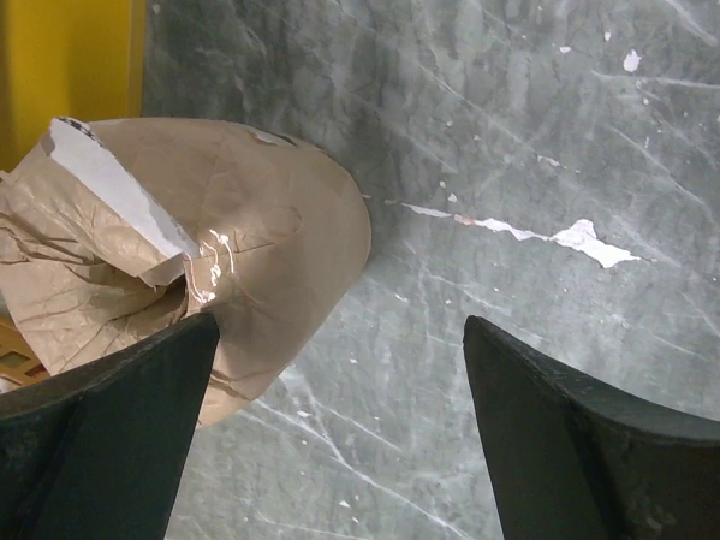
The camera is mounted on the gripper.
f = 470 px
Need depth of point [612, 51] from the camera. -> about 20.6 centimetres
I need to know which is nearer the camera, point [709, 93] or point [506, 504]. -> point [506, 504]
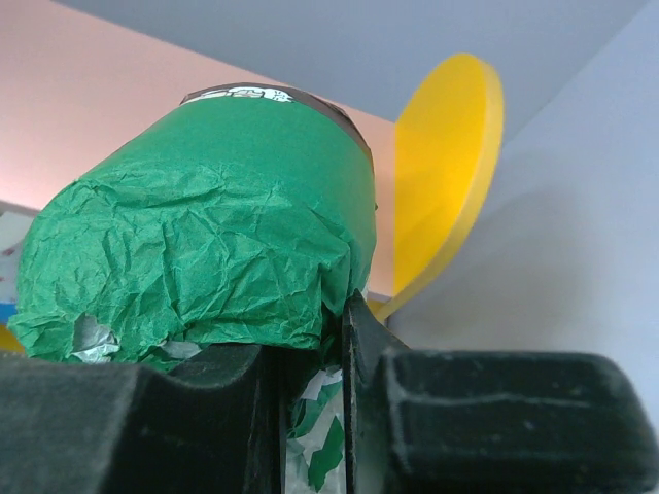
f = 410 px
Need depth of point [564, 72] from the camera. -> about 49.4 centimetres
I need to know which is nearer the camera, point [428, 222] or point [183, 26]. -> point [428, 222]
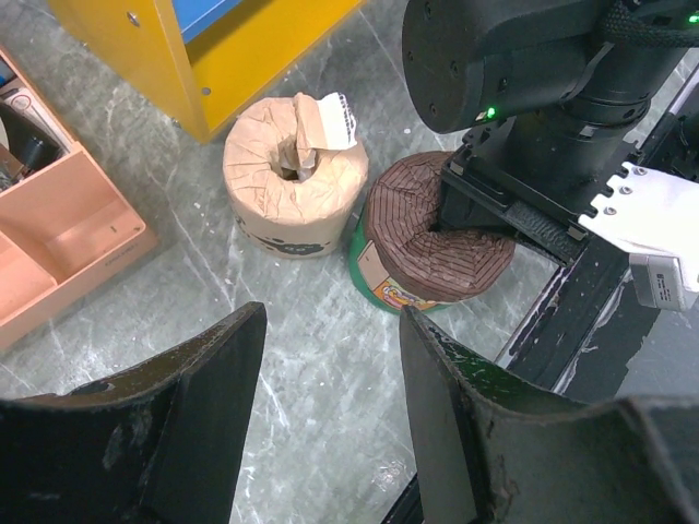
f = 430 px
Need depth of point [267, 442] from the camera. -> about 37.7 centimetres
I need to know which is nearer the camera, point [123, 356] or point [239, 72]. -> point [123, 356]
